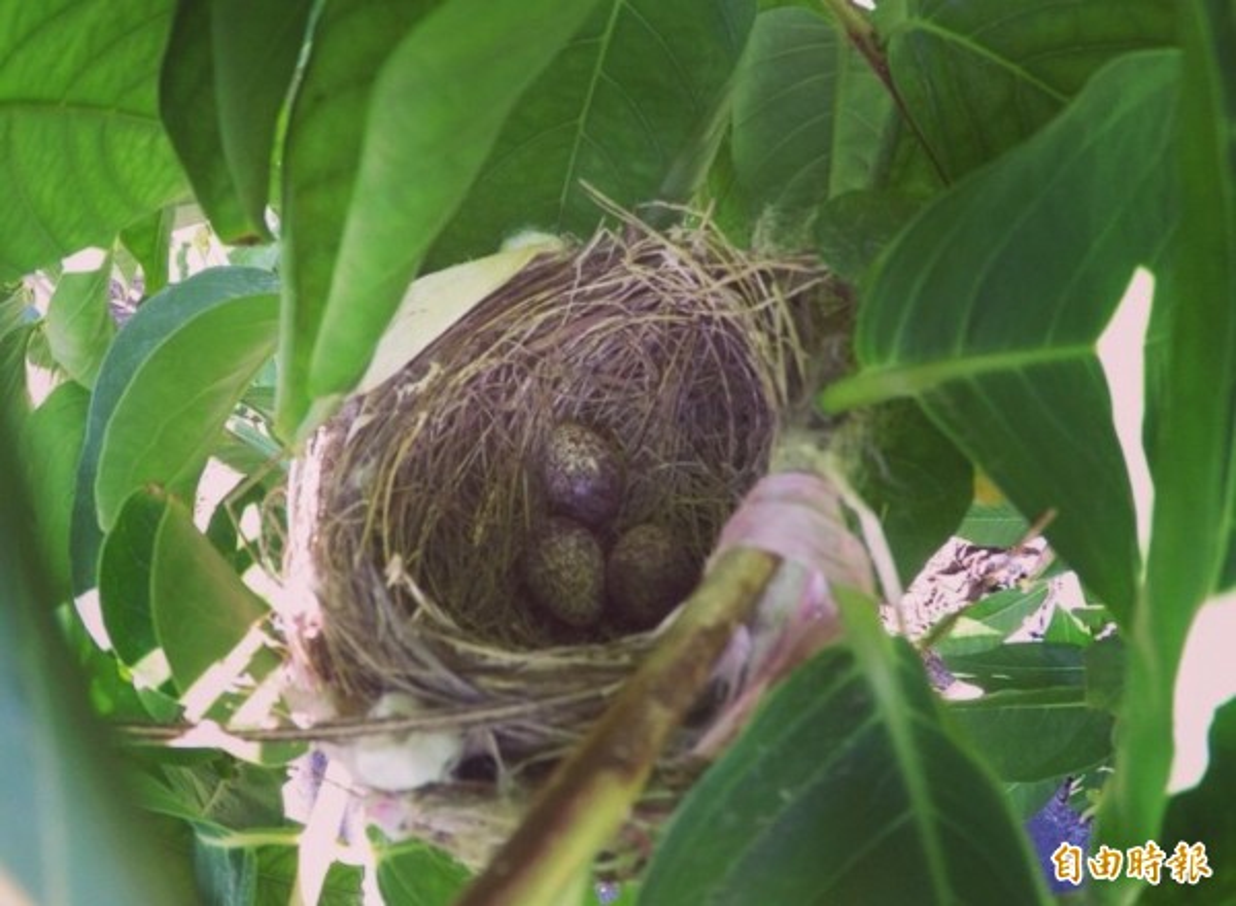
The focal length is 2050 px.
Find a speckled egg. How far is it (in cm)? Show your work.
Location: (649, 575)
Edges: (633, 624), (664, 526)
Size in the image = √((664 - 633)² + (624 - 526)²) = 103 px
Actual size ≈ 1.8 cm
Distance from the camera = focal length × actual size / size in the image = 2050 × 1.8 / 103 = 35.8 cm
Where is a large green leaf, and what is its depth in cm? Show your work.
Location: (1035, 311)
Edges: (1010, 497), (1113, 64)
Size in the image = √((1113 - 1010)² + (497 - 64)²) = 445 px
Actual size ≈ 5.6 cm
Distance from the camera = focal length × actual size / size in the image = 2050 × 5.6 / 445 = 25.8 cm
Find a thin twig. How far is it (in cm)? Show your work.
Location: (355, 727)
Edges: (116, 732), (598, 694)
Size in the image = √((598 - 116)² + (732 - 694)²) = 483 px
Actual size ≈ 6.9 cm
Distance from the camera = focal length × actual size / size in the image = 2050 × 6.9 / 483 = 29.3 cm
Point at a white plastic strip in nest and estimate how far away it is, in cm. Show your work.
Location: (445, 305)
Edges: (355, 390), (540, 233)
Size in the image = √((540 - 355)² + (390 - 233)²) = 243 px
Actual size ≈ 3.8 cm
Distance from the camera = focal length × actual size / size in the image = 2050 × 3.8 / 243 = 32.1 cm
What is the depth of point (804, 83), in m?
0.34
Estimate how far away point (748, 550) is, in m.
0.25
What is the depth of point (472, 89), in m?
0.22
